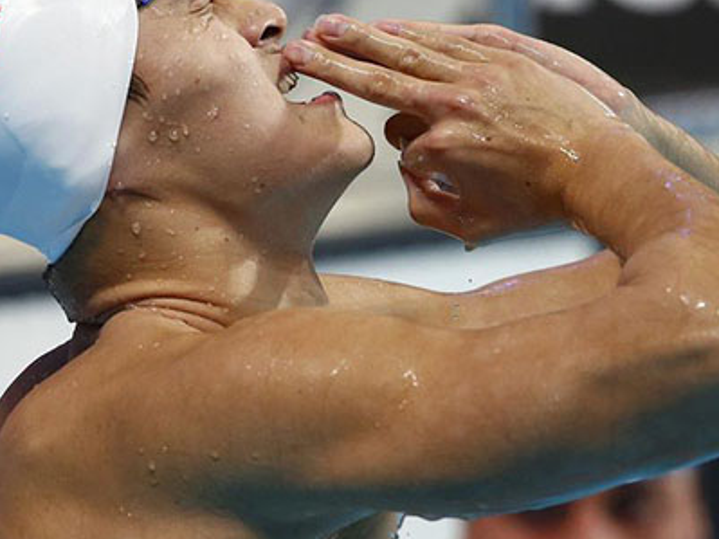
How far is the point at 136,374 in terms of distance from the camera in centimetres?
469

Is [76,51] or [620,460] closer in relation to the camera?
[620,460]

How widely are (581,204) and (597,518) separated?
633 centimetres

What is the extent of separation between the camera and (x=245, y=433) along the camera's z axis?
4.41 metres

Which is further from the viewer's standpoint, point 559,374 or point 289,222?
point 289,222

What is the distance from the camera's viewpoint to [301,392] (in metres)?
4.37

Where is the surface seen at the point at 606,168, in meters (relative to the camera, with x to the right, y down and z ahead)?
(0.27, -0.11, 4.64)

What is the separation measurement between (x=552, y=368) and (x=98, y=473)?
27.1 inches

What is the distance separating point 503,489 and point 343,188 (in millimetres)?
907

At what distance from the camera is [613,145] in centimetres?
468

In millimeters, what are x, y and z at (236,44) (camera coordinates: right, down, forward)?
(-145, -266, 5073)

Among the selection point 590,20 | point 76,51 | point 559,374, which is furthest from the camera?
point 590,20

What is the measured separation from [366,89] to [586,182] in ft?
0.87

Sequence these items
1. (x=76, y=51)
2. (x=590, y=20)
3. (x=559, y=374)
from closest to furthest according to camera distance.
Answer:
1. (x=559, y=374)
2. (x=76, y=51)
3. (x=590, y=20)

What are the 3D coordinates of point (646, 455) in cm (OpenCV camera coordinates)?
(28, 18, 420)

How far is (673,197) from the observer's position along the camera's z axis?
178 inches

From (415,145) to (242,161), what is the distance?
0.32 metres

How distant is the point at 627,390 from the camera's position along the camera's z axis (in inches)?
162

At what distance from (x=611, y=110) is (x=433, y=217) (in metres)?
0.28

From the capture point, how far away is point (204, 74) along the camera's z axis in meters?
4.99

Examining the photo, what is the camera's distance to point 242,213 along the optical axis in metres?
5.05

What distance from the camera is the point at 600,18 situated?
48.8 feet

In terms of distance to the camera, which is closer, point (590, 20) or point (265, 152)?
point (265, 152)
